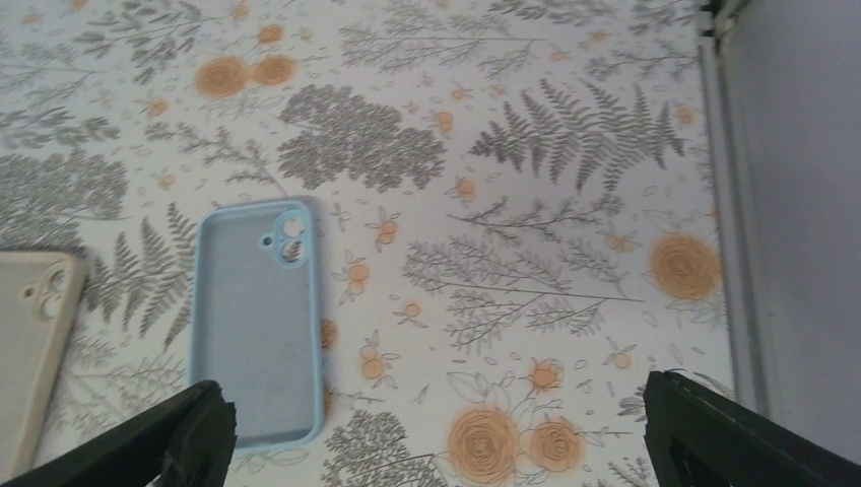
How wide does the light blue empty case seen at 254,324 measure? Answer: 3.2 in
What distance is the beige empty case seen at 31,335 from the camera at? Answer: 10.5 in
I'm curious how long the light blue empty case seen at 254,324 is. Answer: 6.1 in
